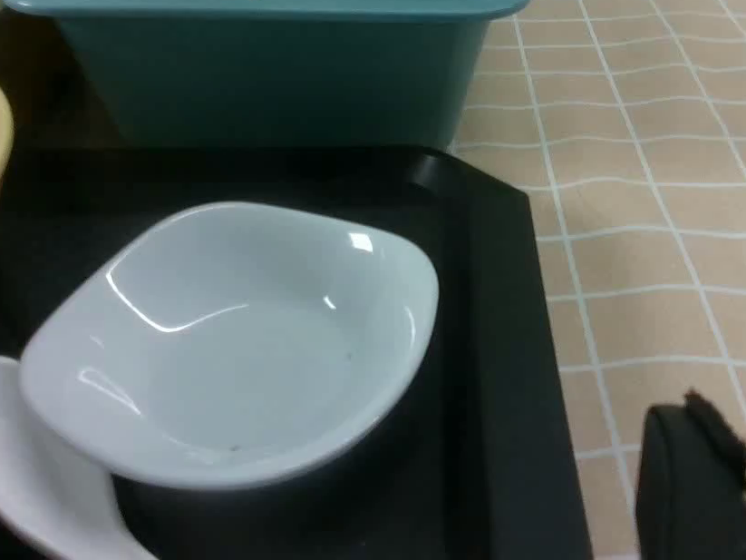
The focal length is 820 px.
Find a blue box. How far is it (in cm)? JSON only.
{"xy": [266, 53], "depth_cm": 35.2}
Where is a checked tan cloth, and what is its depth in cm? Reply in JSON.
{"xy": [719, 180], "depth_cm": 38.5}
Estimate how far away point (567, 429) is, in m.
0.252
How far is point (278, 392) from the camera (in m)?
0.291
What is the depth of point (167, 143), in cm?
39.9
